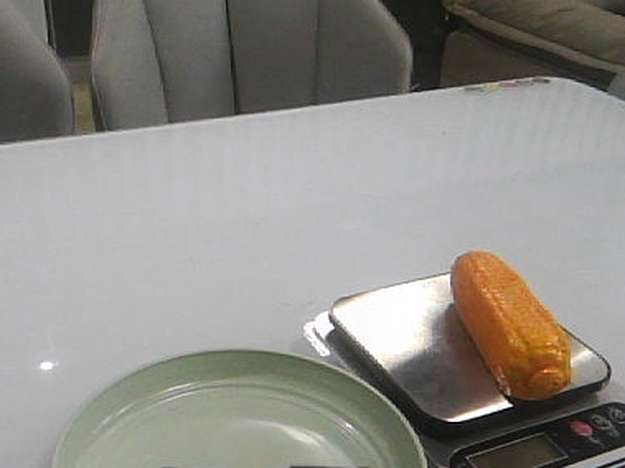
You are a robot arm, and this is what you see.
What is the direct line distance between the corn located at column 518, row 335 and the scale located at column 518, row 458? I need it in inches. 2.7
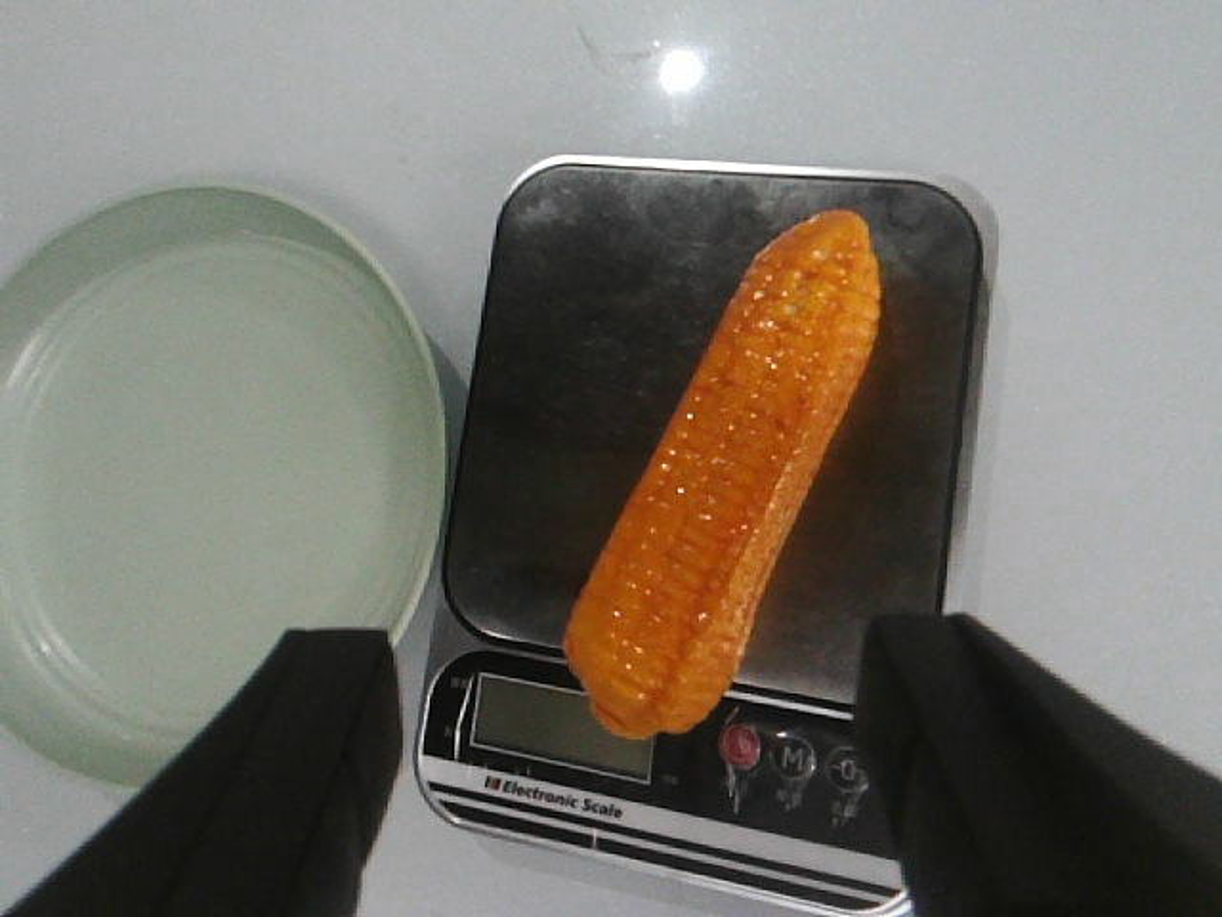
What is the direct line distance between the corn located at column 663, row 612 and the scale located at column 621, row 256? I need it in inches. 4.2
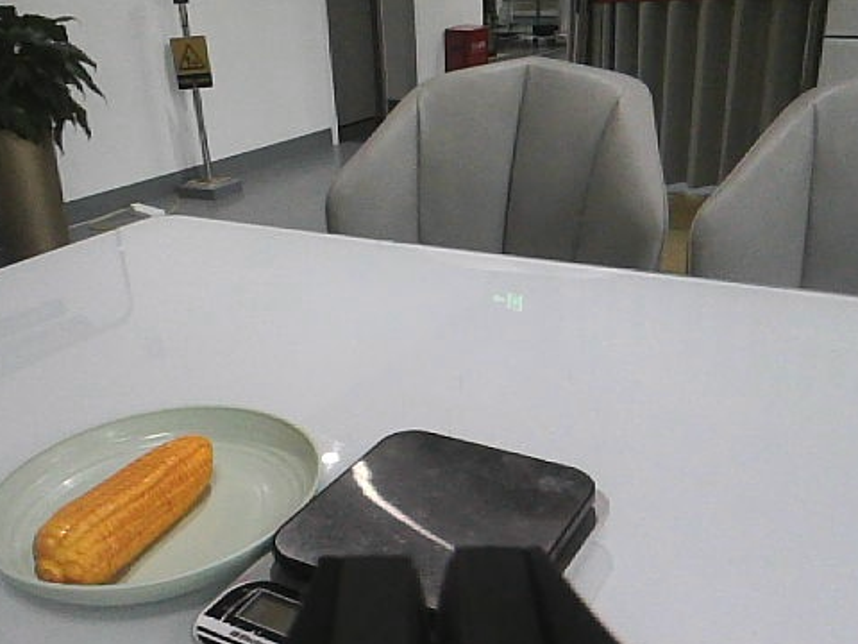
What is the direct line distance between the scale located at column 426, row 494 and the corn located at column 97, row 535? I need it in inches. 6.9
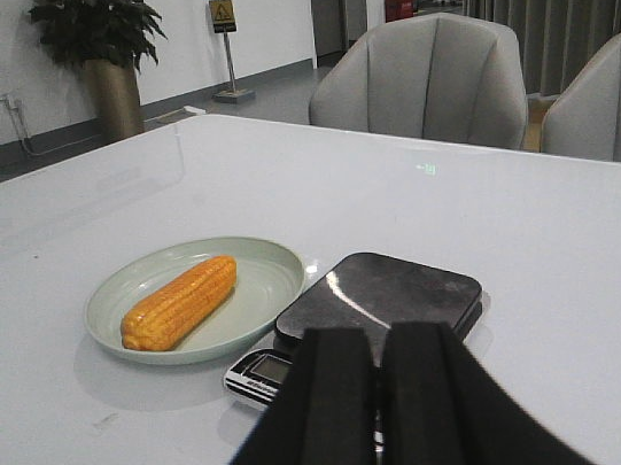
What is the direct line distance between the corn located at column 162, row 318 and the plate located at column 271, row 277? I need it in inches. 5.1
